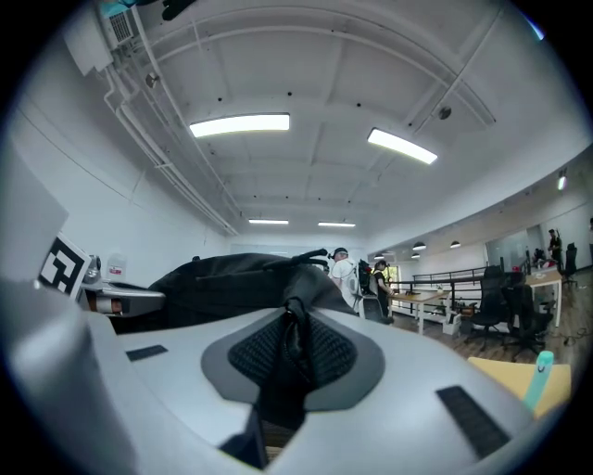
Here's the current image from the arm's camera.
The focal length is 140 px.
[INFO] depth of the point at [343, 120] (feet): 6
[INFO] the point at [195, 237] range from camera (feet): 11
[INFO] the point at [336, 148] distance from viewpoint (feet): 9
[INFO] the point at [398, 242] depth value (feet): 13
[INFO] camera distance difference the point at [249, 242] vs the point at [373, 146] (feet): 9
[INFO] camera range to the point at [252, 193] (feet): 14
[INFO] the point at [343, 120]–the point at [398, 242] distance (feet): 13
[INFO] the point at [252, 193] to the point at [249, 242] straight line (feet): 6
